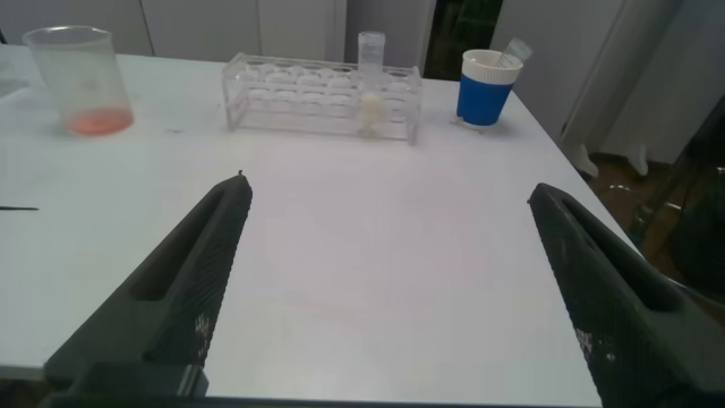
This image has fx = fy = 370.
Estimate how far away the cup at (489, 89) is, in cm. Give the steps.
Physical span ≈ 10.4 cm
Opposite edges: (485, 127), (494, 51)
Apparent span = √((494 - 485)² + (127 - 51)²) = 77 px
Distance = focal length × physical span / apparent span = 370 × 10.4 / 77 = 50.0 cm
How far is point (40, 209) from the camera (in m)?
0.330
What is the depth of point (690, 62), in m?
1.517
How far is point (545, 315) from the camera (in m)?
0.276
